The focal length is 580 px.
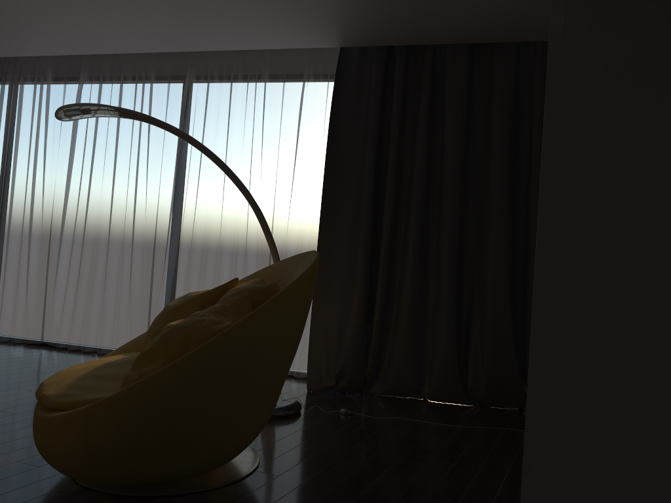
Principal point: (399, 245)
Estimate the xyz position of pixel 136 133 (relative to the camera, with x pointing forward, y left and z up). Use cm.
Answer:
(510, 232, 99)

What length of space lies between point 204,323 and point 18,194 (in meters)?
4.36

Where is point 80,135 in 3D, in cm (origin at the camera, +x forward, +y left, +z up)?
(524, 289, 100)

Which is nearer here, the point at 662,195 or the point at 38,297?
the point at 662,195

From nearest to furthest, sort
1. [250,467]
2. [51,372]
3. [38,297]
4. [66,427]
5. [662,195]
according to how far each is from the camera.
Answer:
[662,195], [66,427], [250,467], [51,372], [38,297]

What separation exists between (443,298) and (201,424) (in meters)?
2.25

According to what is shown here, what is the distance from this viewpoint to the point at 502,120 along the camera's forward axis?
393cm

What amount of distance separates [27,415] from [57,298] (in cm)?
234

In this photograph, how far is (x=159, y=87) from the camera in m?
5.07

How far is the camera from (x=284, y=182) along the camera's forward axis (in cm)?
474

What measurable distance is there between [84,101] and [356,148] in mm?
2784

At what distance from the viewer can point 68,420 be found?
75.7 inches

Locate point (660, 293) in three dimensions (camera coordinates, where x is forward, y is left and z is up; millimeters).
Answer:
(633, -287, -53)

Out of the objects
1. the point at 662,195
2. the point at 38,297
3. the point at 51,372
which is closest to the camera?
the point at 662,195

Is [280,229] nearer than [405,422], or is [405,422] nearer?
[405,422]

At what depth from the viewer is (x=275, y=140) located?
4772 mm

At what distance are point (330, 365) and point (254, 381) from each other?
6.79 ft

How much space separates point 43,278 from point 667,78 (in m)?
5.83

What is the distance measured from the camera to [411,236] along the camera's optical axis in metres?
4.09

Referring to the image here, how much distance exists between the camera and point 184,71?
503cm

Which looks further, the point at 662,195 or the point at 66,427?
the point at 66,427

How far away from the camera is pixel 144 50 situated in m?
4.51

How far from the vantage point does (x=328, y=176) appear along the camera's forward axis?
425cm
